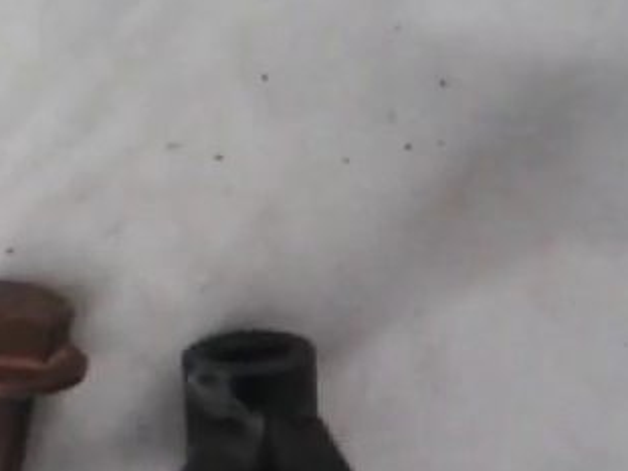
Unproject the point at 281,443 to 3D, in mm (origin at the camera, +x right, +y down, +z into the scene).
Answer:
(-3, 22, 106)

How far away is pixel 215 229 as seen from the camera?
0.147 metres

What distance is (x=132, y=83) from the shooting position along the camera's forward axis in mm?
140

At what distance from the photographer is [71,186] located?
0.458 ft

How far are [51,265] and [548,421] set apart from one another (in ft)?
0.273

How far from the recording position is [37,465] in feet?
0.473

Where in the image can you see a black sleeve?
(249,358)

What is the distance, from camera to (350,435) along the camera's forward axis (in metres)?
0.157

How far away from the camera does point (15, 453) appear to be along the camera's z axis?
0.428 feet

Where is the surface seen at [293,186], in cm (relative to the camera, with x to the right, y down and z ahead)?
(-0.3, -0.7, 14.9)

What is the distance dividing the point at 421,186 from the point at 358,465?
0.146ft

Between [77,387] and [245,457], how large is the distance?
0.049 metres

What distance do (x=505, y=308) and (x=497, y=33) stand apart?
4.3 cm

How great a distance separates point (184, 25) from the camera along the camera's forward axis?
0.142 m

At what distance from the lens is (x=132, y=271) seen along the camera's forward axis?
0.144m
